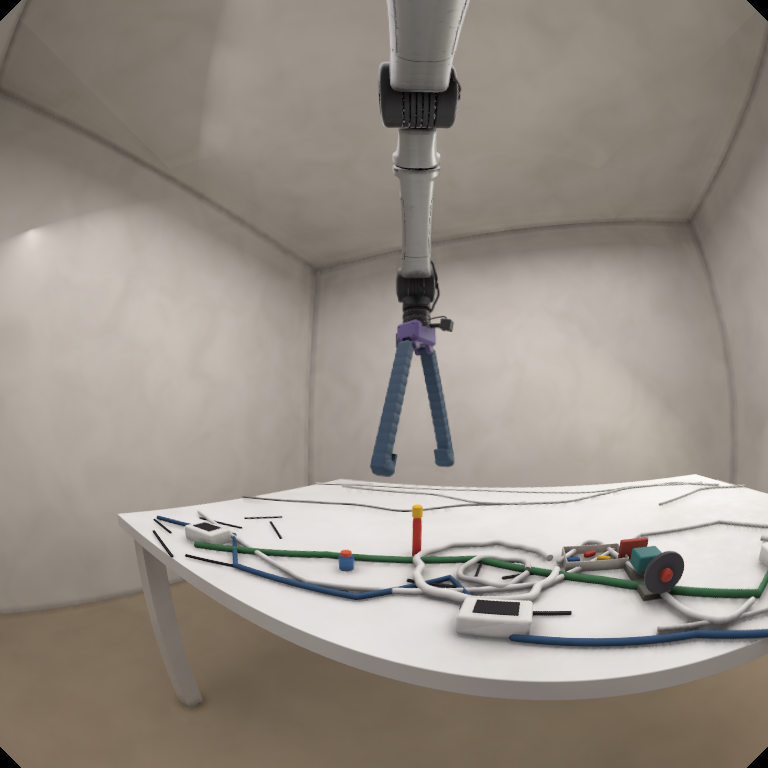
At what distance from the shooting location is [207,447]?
1.83 meters

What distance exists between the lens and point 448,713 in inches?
25.69

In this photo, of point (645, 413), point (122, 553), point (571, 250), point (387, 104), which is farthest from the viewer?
point (571, 250)

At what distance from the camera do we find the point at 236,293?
2120mm

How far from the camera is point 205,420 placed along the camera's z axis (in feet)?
6.04

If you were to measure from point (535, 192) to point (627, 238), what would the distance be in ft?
2.93

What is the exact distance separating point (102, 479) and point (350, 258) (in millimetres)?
2640

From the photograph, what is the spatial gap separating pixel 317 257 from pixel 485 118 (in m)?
1.97

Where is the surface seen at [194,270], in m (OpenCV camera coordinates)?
(-1.262, -0.756, 1.768)

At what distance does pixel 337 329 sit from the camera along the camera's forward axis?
2.83 meters

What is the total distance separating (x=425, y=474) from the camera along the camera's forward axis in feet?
7.58

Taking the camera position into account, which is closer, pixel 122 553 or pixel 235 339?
pixel 122 553

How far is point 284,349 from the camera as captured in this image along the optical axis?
8.528ft

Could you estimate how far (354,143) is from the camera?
1.46m

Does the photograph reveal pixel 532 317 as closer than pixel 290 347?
Yes

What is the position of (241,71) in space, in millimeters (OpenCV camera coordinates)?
(-670, -1470, 866)

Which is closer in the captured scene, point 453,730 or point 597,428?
point 453,730

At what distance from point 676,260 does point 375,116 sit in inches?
94.86

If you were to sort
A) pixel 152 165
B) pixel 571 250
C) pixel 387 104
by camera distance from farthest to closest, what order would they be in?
pixel 571 250 → pixel 152 165 → pixel 387 104

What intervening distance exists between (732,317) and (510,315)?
1822 millimetres

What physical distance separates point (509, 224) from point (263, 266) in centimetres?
202.6

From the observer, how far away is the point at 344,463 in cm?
262.0

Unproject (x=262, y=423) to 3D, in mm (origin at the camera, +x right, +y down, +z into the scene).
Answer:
(-935, 304, 2318)
